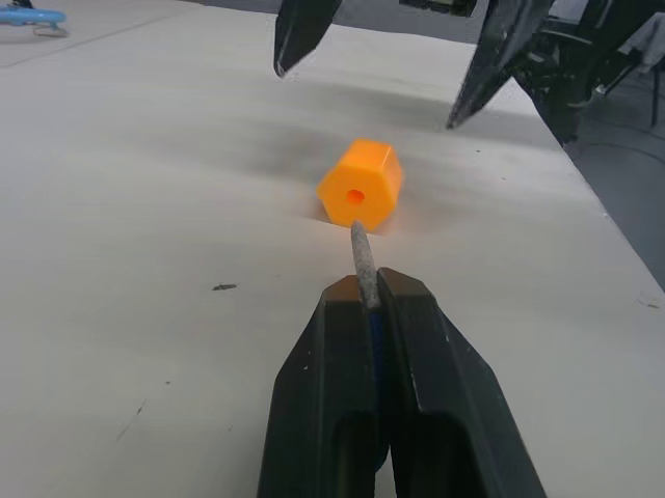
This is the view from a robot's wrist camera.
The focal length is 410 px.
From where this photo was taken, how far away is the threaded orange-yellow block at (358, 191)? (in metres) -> 0.17 metres
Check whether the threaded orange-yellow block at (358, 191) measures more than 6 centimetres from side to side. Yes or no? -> no
